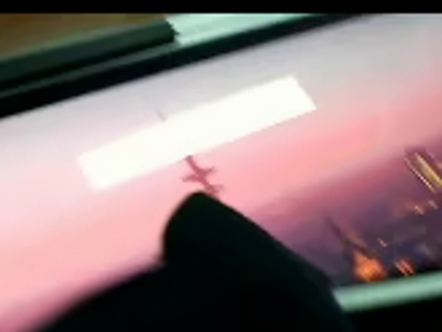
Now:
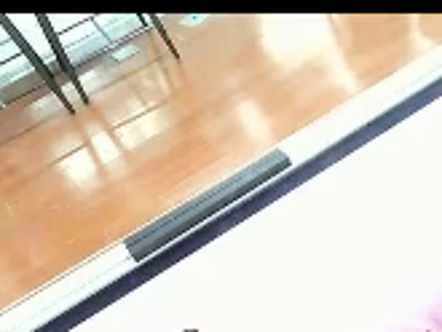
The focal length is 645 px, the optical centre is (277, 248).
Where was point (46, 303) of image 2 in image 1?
out of view
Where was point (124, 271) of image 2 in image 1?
out of view
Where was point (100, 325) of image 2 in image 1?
out of view
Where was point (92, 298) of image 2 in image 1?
out of view
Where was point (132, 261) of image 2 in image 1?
out of view
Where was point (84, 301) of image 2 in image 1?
out of view
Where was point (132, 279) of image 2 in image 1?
out of view
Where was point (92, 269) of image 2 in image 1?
out of view
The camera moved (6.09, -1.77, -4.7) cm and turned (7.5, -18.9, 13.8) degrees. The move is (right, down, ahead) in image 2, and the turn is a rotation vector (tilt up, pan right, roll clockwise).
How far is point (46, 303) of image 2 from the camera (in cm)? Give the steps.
Same point in image 1: out of view, so can't triangulate
Depth ≈ 96.2 cm
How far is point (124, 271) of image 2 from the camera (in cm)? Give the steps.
Same point in image 1: out of view, so can't triangulate
Depth ≈ 96.8 cm
